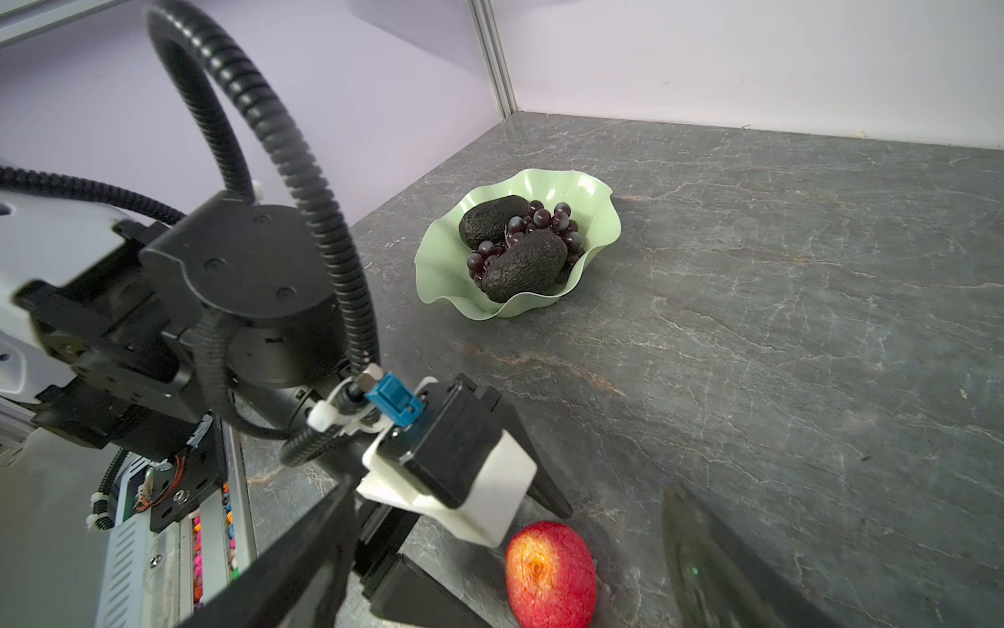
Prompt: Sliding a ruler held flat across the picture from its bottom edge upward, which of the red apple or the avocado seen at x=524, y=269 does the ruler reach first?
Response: the red apple

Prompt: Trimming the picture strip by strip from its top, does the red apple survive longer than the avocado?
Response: yes

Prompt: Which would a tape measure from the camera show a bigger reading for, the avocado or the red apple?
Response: the avocado

